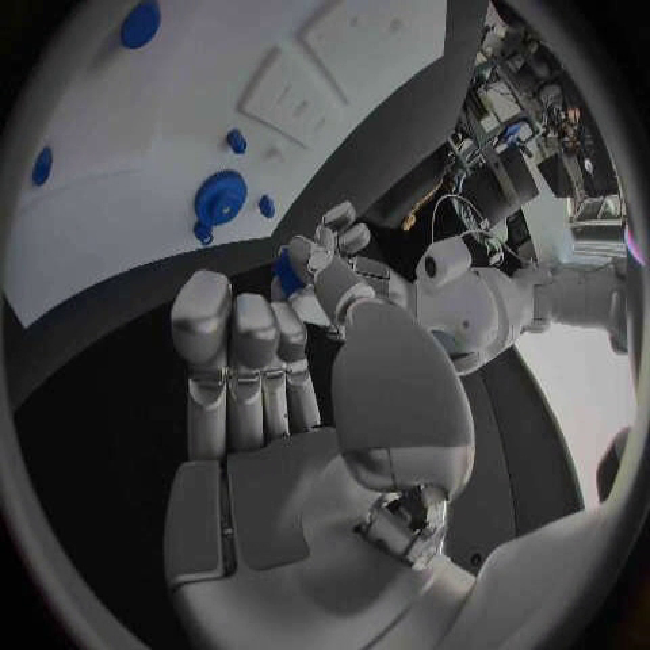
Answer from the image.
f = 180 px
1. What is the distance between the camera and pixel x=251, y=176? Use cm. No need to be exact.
17 cm
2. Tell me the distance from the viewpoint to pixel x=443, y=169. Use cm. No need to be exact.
92 cm
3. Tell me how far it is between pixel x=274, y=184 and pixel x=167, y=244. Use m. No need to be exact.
0.15 m
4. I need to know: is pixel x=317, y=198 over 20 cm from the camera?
Yes
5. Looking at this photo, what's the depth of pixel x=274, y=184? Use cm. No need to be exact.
21 cm
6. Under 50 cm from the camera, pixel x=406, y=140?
Yes
